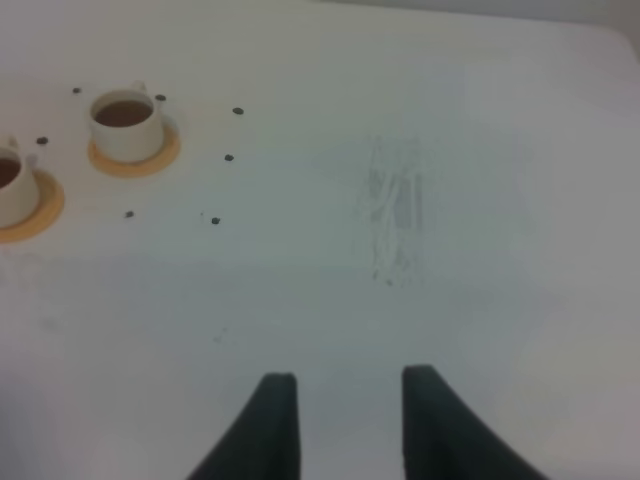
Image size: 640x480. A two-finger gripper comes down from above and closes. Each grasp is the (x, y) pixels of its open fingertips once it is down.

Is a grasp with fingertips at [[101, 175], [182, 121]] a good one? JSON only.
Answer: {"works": true}

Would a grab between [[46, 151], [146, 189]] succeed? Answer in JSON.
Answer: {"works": false, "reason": "slips"}

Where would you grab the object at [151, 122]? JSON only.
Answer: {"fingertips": [[80, 148], [178, 129]]}

